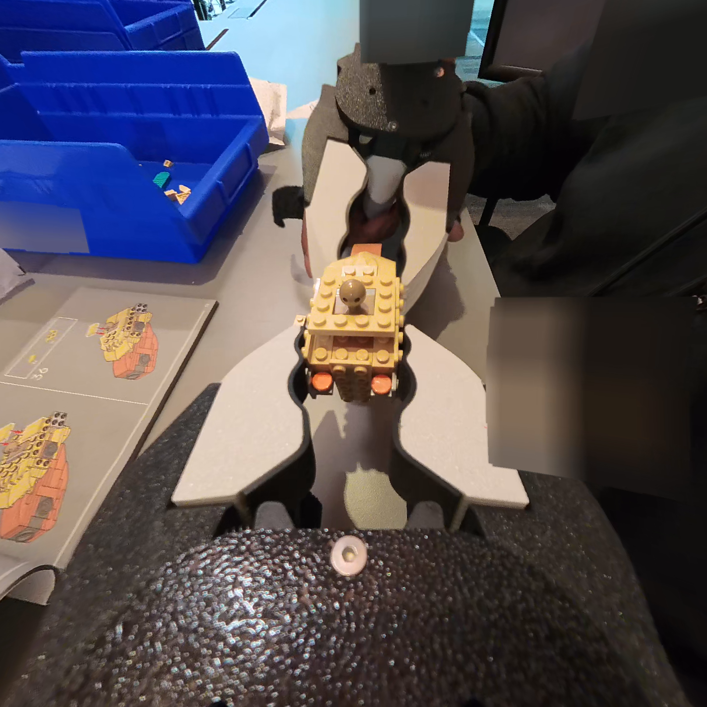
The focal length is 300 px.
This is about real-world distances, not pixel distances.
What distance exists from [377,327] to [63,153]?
245 mm

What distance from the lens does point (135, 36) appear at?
417 millimetres

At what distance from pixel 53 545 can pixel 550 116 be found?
20.18 inches

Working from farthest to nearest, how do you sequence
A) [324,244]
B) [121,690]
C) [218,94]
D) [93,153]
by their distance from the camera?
[218,94] > [93,153] > [324,244] > [121,690]

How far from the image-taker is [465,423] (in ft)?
0.259

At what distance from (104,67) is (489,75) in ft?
2.358

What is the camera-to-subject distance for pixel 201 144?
1.187 ft

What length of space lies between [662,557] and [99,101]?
62.8 centimetres

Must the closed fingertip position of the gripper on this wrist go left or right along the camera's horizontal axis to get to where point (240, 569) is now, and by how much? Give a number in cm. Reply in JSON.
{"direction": "left", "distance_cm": 1.7}

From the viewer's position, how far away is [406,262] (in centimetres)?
16.8

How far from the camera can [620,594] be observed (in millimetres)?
48

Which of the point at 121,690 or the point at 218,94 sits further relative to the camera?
the point at 218,94

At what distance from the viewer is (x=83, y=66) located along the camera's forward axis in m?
0.318

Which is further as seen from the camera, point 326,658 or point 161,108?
point 161,108

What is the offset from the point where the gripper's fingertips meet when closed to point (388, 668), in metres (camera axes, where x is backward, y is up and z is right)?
(0.105, -0.051, 0.005)

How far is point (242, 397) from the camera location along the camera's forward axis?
86mm

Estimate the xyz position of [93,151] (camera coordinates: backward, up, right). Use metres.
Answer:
(-0.188, 0.128, -0.165)

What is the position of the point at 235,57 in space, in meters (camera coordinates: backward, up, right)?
(-0.299, 0.298, -0.119)

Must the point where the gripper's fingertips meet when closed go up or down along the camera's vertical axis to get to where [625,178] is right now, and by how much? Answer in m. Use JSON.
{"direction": "up", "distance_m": 0.113}

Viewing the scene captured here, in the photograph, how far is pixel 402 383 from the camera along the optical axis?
0.101 m

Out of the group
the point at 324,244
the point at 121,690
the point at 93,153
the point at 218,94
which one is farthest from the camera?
the point at 218,94

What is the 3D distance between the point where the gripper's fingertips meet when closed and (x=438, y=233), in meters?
0.080

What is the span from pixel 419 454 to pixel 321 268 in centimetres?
12.5

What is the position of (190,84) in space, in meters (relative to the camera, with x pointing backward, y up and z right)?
(-0.320, 0.290, -0.176)

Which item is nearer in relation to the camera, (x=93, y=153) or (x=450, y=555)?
(x=450, y=555)

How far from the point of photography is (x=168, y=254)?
268 millimetres

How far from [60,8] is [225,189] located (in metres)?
0.423
